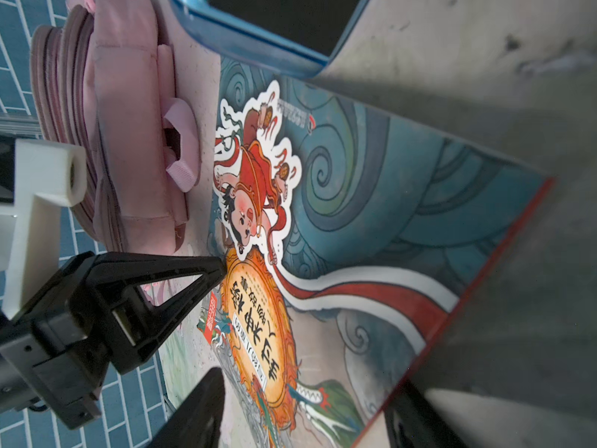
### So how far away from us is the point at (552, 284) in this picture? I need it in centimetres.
The point at (552, 284) sits about 5.6 cm away.

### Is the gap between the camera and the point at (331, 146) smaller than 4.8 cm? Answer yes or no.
no

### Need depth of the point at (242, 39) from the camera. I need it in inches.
Around 3.0 in.

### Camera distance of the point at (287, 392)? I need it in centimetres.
About 13.7 cm from the camera.

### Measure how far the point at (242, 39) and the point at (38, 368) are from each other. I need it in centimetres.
Somewhere around 16.2 cm.

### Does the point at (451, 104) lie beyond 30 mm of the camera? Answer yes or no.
yes

